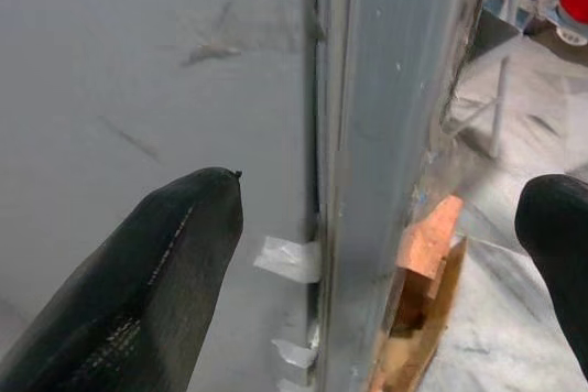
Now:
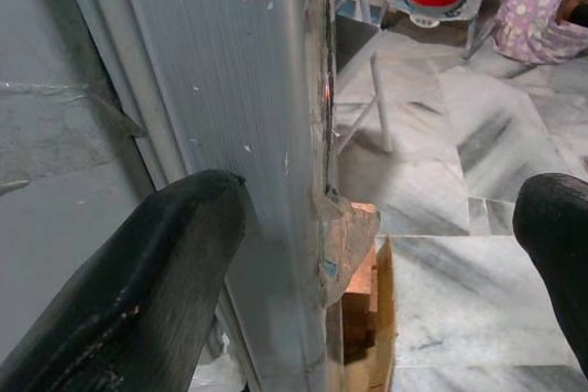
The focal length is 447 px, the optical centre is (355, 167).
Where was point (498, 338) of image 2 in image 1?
[545, 370]
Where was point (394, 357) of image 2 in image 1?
[437, 348]
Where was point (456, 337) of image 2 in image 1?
[504, 353]
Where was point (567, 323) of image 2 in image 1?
on the gripper
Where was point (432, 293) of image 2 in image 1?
[493, 304]
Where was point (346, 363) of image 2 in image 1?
[391, 335]
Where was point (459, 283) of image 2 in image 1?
[524, 304]
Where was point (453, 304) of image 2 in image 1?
[510, 321]
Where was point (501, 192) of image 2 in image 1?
out of view
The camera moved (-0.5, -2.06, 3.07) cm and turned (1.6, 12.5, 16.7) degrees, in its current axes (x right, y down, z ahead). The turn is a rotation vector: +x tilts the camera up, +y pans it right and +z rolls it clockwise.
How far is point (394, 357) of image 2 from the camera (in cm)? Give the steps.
Same point in image 1: (437, 348)
Lens distortion: small
With the camera's turn undone = (437, 348) rotated by (-1.6, -12.5, -16.7) degrees = (390, 340)
Parallax in y = 340 - 357 = -17 px
Pixels from centre = 340 - 167 = 173 px
Depth = (focal length * move down - pixels from centre * move ahead) / parallax = (447 * (-2.06) - 173 * 3.07) / (-17) = (-920.82 - 531.11) / (-17) = -1451.93 / (-17) = 85.4 cm
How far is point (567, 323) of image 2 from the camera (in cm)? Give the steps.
Same point in image 1: it moves with the camera, so can't triangulate
Depth ~ 8.3 cm
